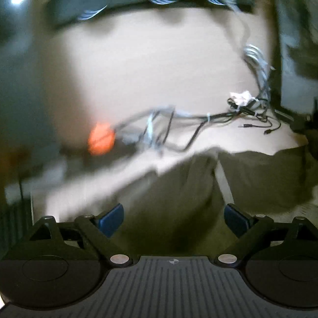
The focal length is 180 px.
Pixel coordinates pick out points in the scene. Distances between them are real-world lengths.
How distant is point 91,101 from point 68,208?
0.219m

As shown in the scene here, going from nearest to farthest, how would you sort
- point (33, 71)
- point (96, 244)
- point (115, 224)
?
point (96, 244) < point (115, 224) < point (33, 71)

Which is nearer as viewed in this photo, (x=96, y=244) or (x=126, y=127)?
(x=96, y=244)

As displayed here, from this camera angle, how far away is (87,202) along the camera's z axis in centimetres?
26.6

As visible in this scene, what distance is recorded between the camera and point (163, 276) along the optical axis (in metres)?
0.051

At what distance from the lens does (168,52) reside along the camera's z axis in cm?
34.5

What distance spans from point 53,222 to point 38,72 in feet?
1.143

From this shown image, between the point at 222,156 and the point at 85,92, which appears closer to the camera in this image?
the point at 222,156

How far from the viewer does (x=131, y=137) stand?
1.273 feet

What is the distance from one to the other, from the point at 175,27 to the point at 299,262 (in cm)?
42.0

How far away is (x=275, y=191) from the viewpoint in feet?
0.642

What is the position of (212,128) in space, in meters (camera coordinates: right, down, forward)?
(0.116, -0.066, 0.385)

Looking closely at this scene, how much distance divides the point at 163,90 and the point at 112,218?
33.3 centimetres

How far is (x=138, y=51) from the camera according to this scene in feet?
1.080

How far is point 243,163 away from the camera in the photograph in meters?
0.233

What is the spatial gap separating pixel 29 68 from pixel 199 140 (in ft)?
1.275

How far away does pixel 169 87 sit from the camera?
15.27 inches

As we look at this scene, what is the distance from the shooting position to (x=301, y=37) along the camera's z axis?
0.238 meters

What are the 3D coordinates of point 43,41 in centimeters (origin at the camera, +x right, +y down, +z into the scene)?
(-23.5, -23.3, 25.5)

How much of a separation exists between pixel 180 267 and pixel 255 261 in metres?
0.027

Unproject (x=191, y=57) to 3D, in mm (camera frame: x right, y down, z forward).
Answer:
(70, -229, 362)

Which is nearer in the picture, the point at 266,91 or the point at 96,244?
the point at 96,244

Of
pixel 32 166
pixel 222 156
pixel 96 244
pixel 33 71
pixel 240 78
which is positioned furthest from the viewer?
pixel 240 78
